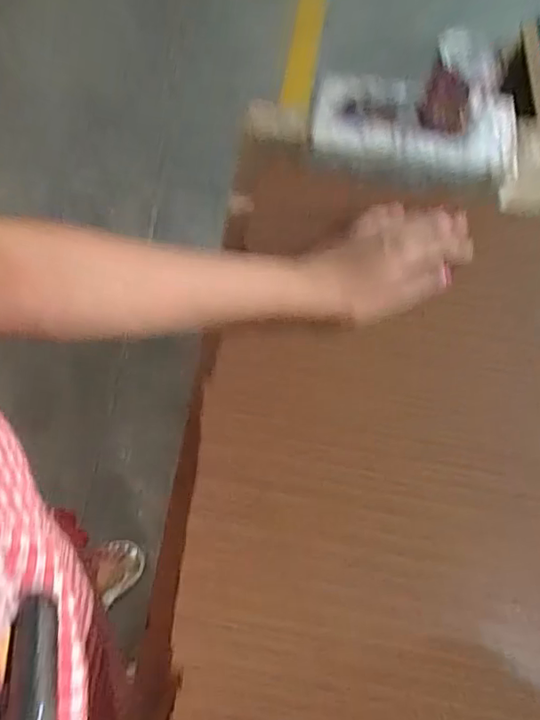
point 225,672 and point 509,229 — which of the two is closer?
point 225,672

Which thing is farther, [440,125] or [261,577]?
[440,125]

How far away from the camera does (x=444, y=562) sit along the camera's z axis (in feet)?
1.247

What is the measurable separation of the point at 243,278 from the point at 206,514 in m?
0.176

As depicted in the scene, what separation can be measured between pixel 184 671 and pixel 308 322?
26.9cm

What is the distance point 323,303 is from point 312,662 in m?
0.260

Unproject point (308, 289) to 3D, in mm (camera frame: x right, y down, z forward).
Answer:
(30, -55, 437)

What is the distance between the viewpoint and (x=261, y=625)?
35.3 centimetres

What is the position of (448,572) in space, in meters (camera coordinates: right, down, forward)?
(0.123, 0.147, 0.377)

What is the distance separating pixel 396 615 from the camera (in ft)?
1.182

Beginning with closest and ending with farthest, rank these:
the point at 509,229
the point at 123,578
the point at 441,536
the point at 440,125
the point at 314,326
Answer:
the point at 441,536
the point at 314,326
the point at 509,229
the point at 440,125
the point at 123,578

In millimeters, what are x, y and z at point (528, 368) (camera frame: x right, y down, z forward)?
(216, 8, 467)

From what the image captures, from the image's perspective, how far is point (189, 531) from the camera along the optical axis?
382 mm

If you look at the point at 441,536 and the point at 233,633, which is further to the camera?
the point at 441,536

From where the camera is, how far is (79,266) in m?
0.363

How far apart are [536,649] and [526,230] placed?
0.381m

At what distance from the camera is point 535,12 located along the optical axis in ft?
7.686

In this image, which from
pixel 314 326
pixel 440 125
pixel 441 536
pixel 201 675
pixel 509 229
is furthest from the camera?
pixel 440 125

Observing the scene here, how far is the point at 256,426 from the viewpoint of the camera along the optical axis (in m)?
0.422

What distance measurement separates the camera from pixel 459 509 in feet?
1.312

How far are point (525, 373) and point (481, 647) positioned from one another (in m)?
0.220

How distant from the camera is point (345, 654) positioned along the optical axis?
346mm

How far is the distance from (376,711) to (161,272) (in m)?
0.317
